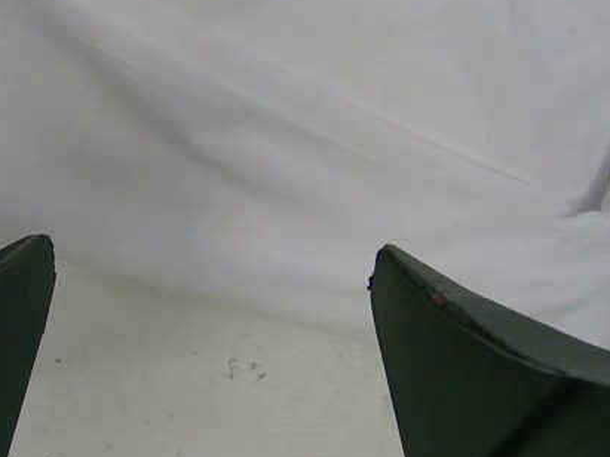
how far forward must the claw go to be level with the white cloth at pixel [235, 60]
Approx. 10.8 centimeters.
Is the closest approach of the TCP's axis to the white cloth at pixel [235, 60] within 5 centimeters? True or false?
true
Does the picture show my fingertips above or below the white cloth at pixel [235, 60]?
Below.
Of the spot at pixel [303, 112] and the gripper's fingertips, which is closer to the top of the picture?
The spot at pixel [303, 112].
